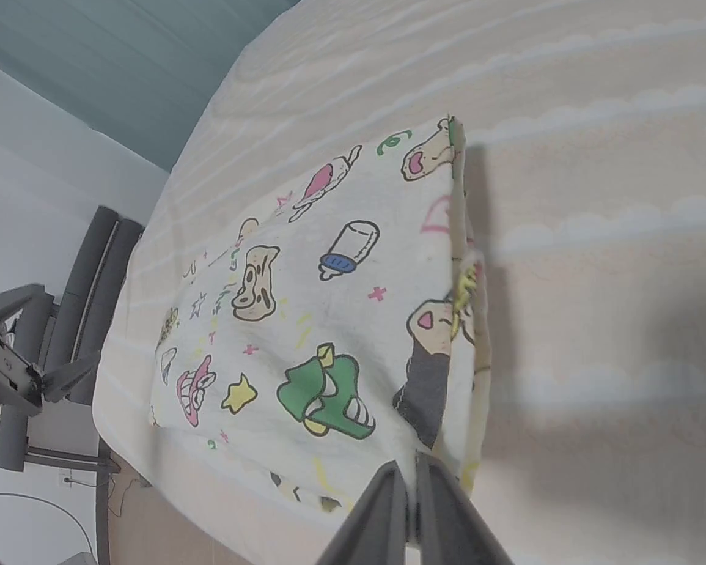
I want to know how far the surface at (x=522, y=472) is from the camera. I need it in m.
0.103 metres
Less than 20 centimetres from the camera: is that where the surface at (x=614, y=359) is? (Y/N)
Y
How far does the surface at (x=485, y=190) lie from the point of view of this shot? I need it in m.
0.164 metres
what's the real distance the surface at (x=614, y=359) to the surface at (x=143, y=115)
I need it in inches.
94.7 inches
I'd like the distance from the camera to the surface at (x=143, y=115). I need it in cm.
170.0 centimetres
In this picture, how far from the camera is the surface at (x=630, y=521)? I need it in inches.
2.7 inches
